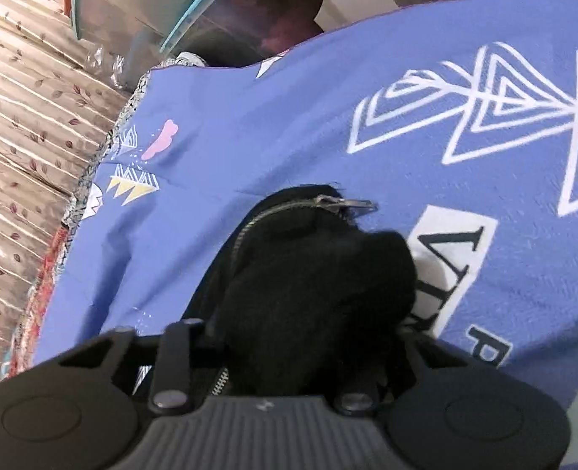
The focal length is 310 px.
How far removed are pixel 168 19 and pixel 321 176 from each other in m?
0.52

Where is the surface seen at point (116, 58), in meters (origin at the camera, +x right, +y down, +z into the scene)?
(-0.672, -0.706, 0.980)

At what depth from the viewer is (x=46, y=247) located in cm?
105.1

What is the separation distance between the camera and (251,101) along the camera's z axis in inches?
13.62

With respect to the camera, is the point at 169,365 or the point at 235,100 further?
the point at 235,100

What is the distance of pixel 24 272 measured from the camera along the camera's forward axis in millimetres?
999

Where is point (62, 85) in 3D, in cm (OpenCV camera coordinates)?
(-89.0, -60.4, 91.9)

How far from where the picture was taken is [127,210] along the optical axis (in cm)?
49.9

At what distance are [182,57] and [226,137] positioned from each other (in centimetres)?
33.7

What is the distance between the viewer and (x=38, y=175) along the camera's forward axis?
964 mm

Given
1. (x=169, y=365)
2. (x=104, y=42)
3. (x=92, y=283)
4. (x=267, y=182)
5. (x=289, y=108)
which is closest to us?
(x=169, y=365)

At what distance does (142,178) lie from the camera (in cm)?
50.8

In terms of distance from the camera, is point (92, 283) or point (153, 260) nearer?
point (153, 260)

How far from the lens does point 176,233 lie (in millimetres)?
337

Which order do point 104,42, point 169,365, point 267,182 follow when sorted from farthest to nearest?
1. point 104,42
2. point 267,182
3. point 169,365

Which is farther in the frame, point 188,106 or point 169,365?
point 188,106

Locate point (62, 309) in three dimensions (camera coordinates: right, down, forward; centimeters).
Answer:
(-45.2, 15.1, 50.6)

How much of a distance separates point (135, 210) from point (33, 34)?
1114 mm

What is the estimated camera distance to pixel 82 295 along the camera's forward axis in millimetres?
485

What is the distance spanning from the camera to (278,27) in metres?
0.43

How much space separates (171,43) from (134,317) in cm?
52.2

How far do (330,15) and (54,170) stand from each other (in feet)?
3.91

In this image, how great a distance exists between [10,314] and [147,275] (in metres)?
1.24
